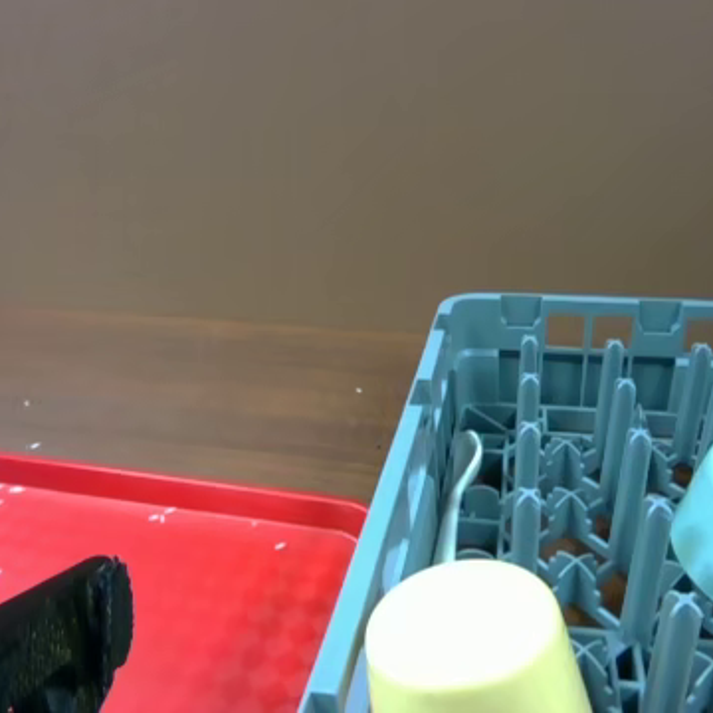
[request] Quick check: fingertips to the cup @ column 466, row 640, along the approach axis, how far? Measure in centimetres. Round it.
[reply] 5
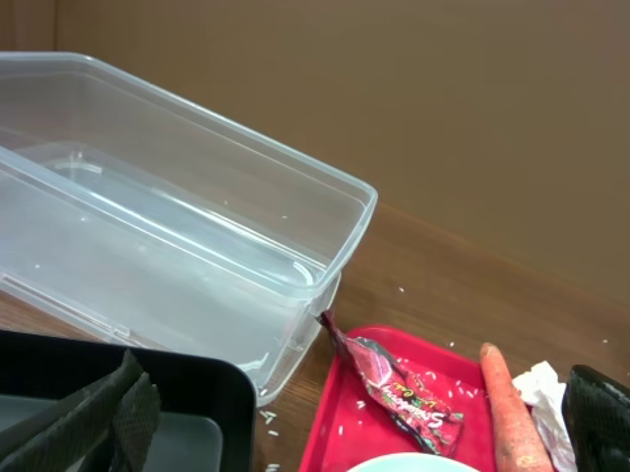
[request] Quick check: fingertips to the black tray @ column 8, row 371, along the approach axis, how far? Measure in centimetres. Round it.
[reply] 9
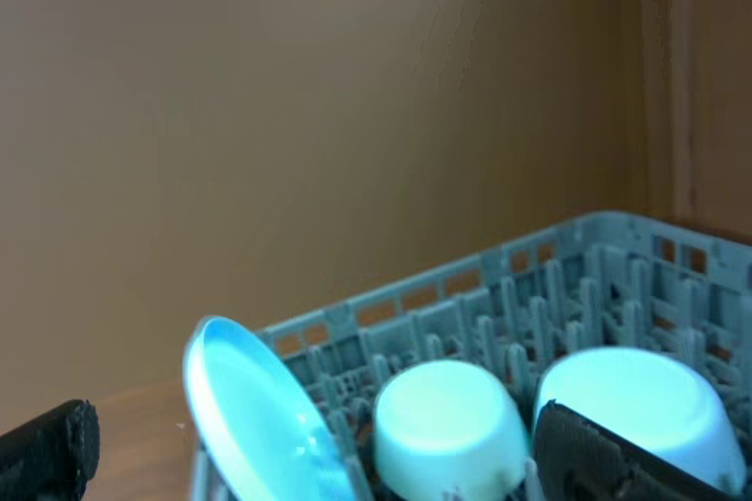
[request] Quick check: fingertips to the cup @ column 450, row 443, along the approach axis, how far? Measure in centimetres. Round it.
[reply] 15
